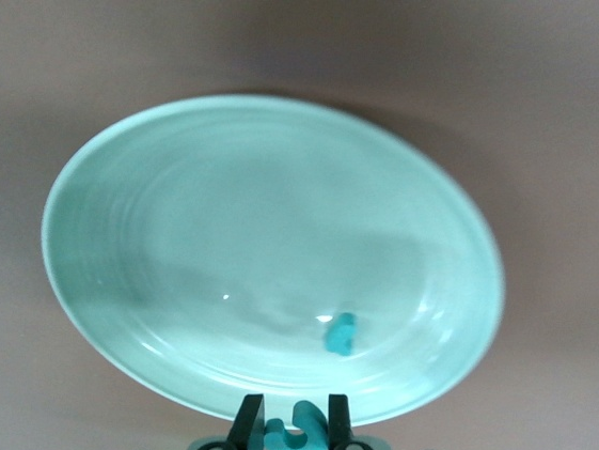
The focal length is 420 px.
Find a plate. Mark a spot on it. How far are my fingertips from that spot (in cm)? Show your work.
Where the fingertips would meet: pixel (294, 417), depth ≈ 16.4 cm
Plate: pixel (242, 245), depth ≈ 19.0 cm
Forward = object depth - fingertip depth = 19.0 - 16.4 = 2.6 cm
Right of the fingertips ≈ -2.5 cm
Down from the fingertips ≈ -7.0 cm
Straight-line distance = √(forward² + right² + down²) = √(2.6² + (-2.5)² + (-7.0)²) = 7.9 cm
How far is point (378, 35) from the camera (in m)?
0.132
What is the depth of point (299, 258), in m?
0.192
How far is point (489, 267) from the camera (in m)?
0.160
